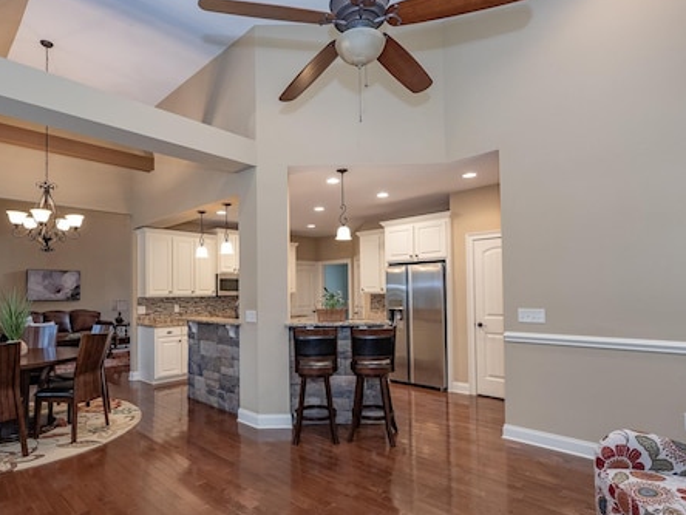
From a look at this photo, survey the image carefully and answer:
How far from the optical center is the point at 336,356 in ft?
12.5

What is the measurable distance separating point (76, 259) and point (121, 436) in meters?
6.84

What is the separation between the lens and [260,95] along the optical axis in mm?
4270

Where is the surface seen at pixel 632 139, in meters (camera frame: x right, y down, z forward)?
(2.10, -0.85, 3.36)

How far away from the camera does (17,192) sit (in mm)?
5310

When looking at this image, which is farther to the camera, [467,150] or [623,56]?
[467,150]

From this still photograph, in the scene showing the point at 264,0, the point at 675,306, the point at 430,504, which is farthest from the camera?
the point at 264,0

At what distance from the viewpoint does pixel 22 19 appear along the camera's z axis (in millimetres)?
3841

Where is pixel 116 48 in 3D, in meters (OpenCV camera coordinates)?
(-2.46, -2.24, 4.44)

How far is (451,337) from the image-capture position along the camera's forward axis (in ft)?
18.9

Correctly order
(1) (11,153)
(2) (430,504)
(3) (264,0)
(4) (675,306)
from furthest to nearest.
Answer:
1. (1) (11,153)
2. (3) (264,0)
3. (4) (675,306)
4. (2) (430,504)

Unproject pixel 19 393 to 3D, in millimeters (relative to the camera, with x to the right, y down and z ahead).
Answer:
(-2640, 1108, 3107)

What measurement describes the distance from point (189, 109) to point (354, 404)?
404cm

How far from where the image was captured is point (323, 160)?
4.33 m

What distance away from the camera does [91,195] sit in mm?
6064

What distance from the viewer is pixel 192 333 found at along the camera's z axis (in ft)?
16.9

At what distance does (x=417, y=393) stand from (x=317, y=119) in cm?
364

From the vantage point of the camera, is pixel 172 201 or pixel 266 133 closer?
pixel 266 133

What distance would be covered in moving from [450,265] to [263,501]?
4.01 meters

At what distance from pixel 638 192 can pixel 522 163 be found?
0.88 metres

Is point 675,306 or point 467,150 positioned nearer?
point 675,306

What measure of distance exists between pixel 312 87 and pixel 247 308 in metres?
2.37

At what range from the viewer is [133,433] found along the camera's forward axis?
3726 millimetres
